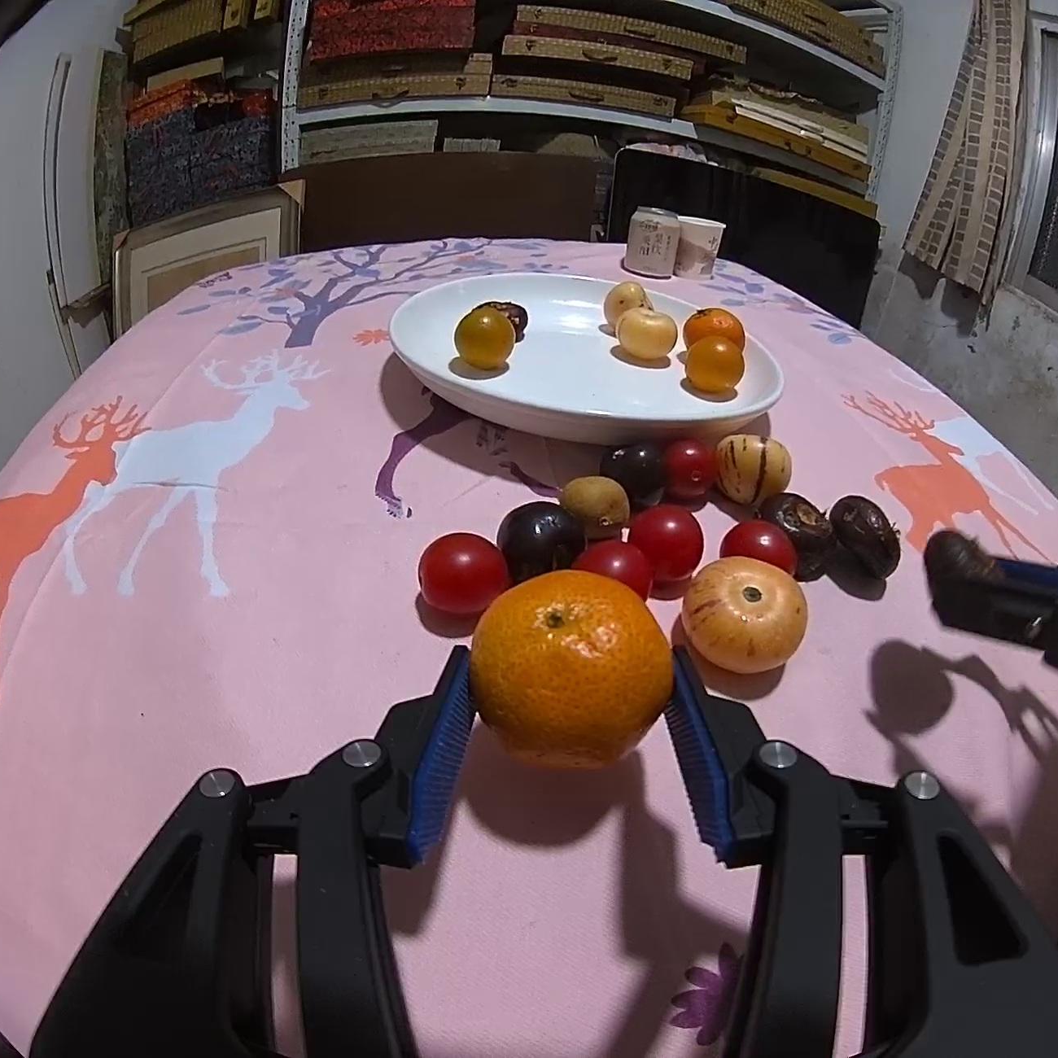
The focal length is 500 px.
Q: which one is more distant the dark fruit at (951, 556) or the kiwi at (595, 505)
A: the kiwi
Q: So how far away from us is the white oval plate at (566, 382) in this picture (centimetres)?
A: 30.0 cm
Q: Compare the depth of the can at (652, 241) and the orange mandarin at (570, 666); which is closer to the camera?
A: the orange mandarin
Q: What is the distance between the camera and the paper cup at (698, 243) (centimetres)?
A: 56.3 cm
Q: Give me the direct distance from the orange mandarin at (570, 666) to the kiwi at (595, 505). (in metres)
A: 0.105 m
